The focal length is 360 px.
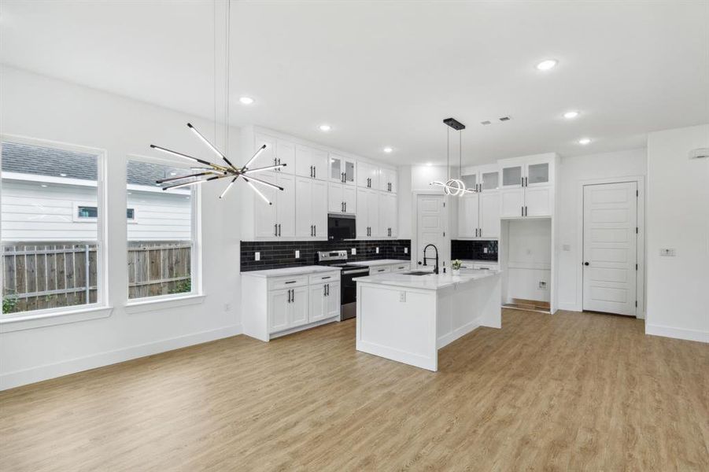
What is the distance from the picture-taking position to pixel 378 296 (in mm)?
4156

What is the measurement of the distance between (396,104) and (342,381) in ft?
10.1

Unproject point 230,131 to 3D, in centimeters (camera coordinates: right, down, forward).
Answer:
(-172, -146, 496)

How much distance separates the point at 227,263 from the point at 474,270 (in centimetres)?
354

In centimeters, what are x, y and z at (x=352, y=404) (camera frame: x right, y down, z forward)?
(-2, 142, 299)

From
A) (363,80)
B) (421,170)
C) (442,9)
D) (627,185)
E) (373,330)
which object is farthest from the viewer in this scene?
(421,170)

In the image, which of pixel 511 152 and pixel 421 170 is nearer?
pixel 511 152

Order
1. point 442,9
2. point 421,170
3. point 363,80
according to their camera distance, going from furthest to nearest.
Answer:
1. point 421,170
2. point 363,80
3. point 442,9

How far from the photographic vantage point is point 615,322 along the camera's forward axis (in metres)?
5.80

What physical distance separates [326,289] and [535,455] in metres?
3.66

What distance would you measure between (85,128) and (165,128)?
812 millimetres

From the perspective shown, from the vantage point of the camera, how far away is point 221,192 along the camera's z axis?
15.9 feet

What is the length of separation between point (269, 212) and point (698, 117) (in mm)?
5702

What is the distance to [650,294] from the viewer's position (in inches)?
201

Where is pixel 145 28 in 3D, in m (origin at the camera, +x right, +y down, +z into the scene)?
(-1.54, -1.53, 2.62)

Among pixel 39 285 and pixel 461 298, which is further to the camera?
pixel 461 298

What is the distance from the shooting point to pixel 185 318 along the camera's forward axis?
4484 millimetres

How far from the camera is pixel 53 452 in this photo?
7.63 ft

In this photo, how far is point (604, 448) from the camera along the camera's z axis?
2410 millimetres

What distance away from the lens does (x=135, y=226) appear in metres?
4.14

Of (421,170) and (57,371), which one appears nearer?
(57,371)

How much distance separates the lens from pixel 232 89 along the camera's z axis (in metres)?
3.70

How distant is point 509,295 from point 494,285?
2.27 metres
